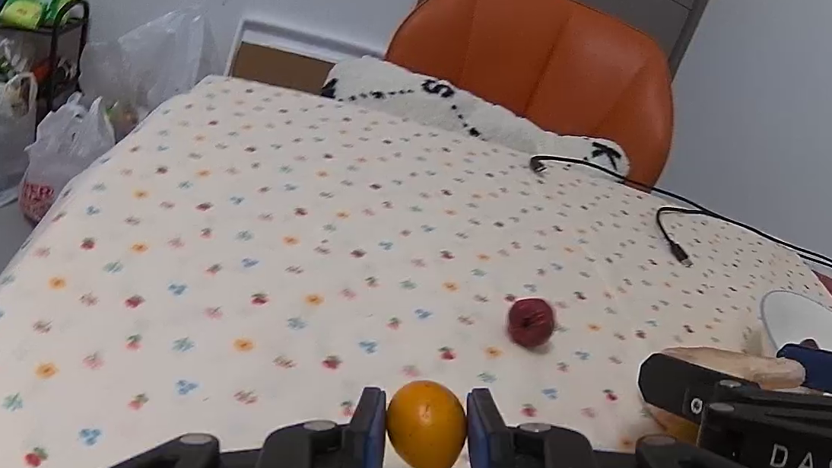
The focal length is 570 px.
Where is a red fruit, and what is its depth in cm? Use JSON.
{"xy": [530, 317], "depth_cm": 27.4}
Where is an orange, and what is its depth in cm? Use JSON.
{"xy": [424, 424], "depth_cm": 14.2}
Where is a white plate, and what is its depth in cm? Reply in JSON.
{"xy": [792, 317], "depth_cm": 37.0}
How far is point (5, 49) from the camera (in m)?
1.184
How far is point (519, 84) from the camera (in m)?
0.893
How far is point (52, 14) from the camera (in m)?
1.215
